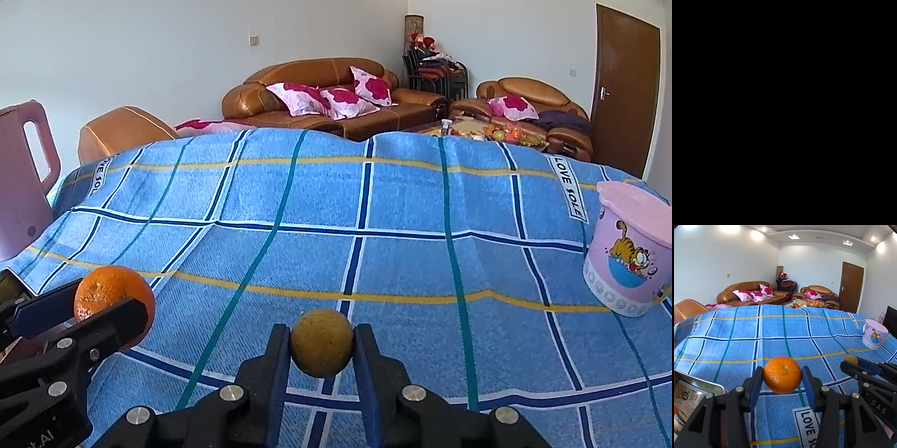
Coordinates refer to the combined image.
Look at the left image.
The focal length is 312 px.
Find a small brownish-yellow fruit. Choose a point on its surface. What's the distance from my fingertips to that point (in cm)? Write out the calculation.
Where the fingertips would meet: at (321, 338), depth ≈ 12.9 cm
Small brownish-yellow fruit: at (322, 342), depth ≈ 10.8 cm
Forward = object depth - fingertip depth = 10.8 - 12.9 = -2.1 cm
Right of the fingertips ≈ 0.0 cm
Down from the fingertips ≈ -0.4 cm
Total distance = √(forward² + right² + down²) = √((-2.1)² + 0.0² + (-0.4)²) = 2.1 cm
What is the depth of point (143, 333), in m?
0.129
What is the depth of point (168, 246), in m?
0.274
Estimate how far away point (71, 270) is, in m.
0.255
